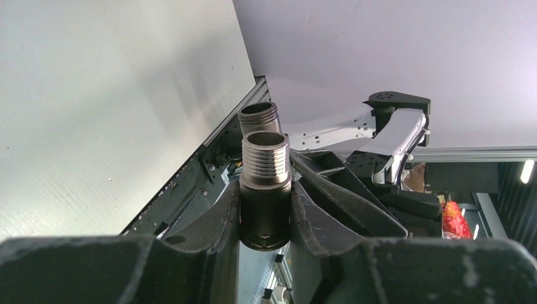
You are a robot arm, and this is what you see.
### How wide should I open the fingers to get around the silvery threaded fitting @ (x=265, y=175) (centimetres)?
Roughly 2.1 centimetres.

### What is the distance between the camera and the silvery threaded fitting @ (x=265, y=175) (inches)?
Roughly 4.5 inches.

